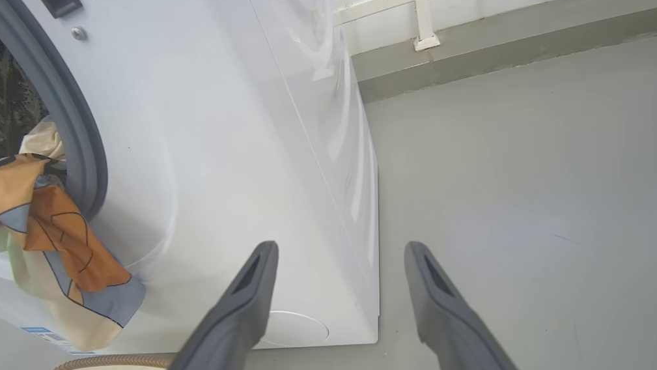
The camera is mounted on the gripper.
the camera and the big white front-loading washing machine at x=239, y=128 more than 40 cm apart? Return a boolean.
false

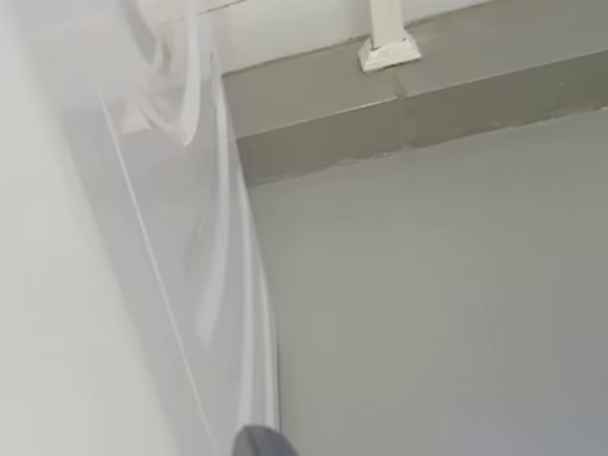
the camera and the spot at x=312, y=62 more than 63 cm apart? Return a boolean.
true

